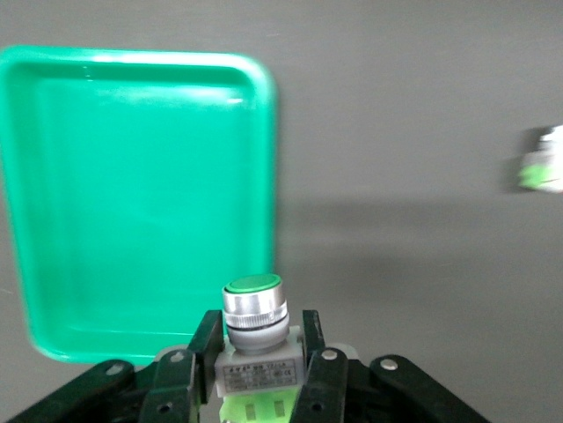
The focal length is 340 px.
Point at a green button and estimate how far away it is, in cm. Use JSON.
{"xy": [257, 282], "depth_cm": 15.2}
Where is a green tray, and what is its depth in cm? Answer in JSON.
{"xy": [137, 153], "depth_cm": 35.7}
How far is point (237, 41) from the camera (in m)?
0.331
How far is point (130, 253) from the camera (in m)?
0.385
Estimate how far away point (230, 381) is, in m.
0.139
